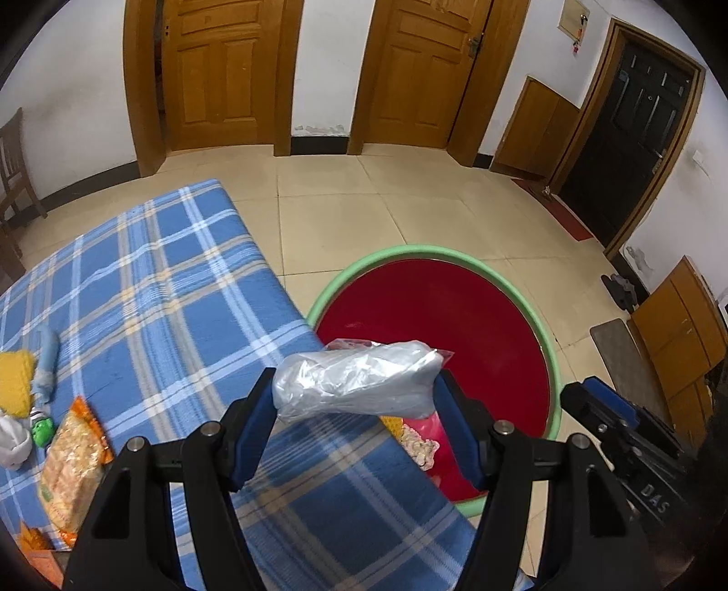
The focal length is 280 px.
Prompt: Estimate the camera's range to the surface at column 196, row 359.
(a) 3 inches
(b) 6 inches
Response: b

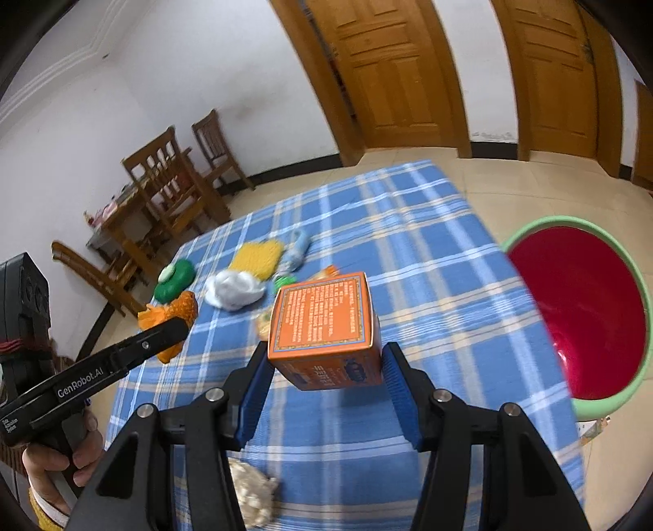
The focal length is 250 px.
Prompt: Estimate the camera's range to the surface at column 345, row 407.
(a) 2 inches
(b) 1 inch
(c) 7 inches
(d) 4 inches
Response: c

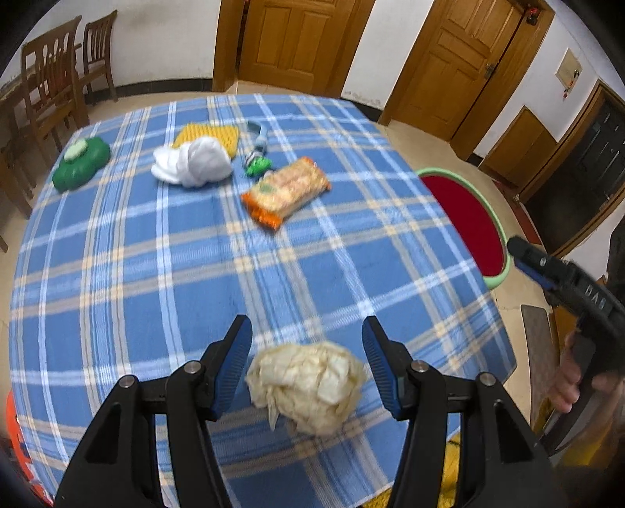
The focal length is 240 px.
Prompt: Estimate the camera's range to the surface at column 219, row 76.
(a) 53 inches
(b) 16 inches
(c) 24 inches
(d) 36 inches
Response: a

